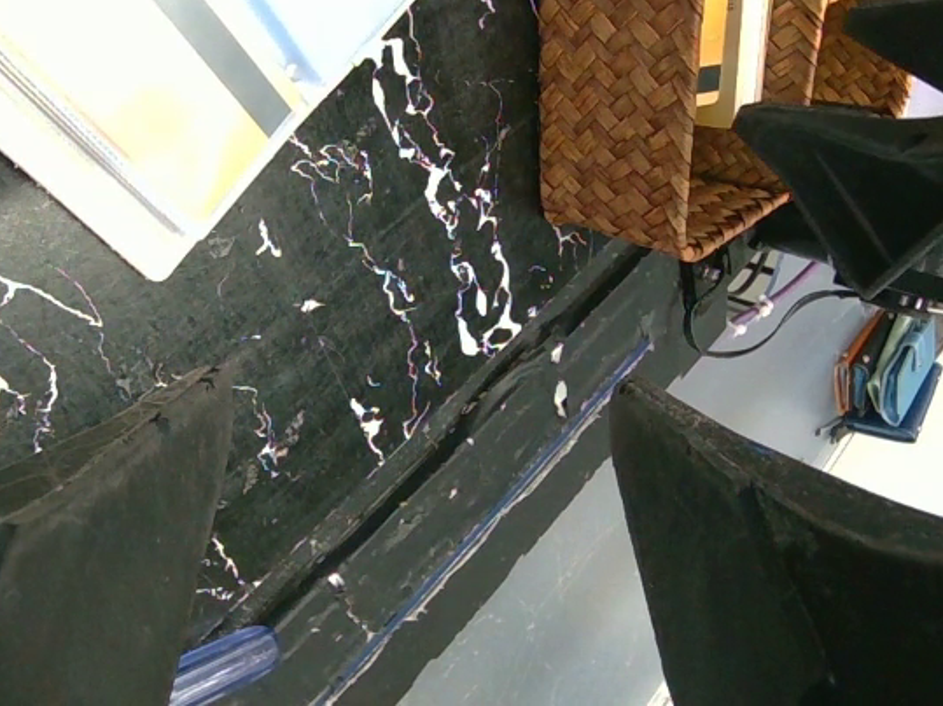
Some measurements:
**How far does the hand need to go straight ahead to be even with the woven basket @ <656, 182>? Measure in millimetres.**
around 152 millimetres

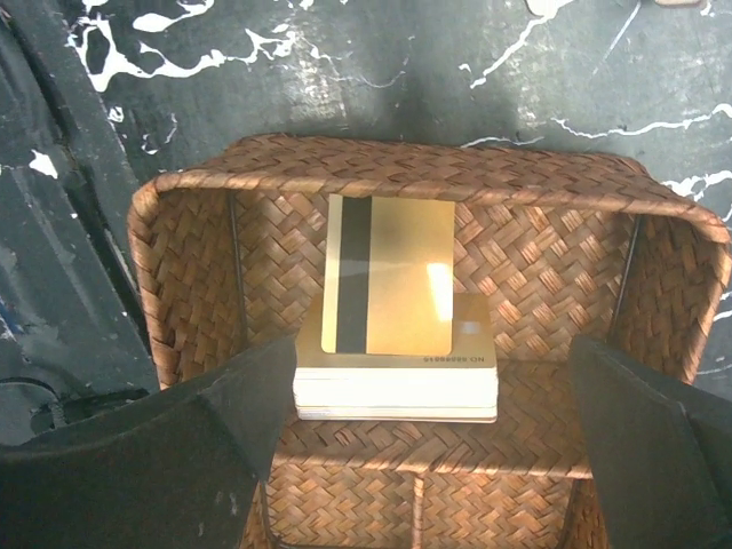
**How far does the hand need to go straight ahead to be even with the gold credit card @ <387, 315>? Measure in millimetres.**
around 39 millimetres

